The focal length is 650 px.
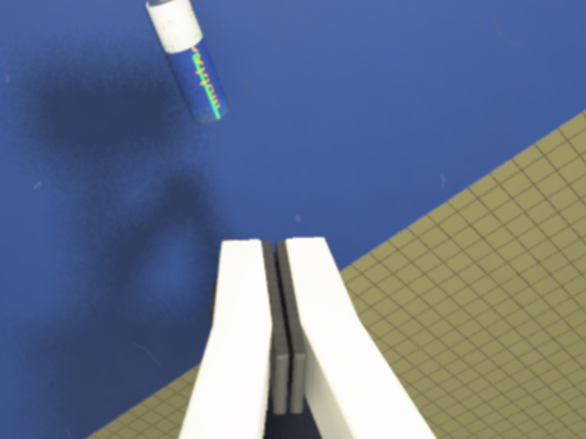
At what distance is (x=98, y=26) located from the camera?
0.328 metres

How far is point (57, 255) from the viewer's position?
0.424 metres

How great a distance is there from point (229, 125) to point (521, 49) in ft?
0.542

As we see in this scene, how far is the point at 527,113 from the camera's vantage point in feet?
1.274

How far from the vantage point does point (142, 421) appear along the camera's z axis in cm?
163.7

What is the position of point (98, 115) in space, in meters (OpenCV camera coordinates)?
(-0.112, -0.060, 0.361)

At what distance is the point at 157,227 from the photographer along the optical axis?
1.367ft

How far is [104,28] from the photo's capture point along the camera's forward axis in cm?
32.9

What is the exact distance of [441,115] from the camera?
1.257ft

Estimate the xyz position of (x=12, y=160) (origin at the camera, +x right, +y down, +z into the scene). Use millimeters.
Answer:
(-168, -35, 375)

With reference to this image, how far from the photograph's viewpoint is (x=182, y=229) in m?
0.419
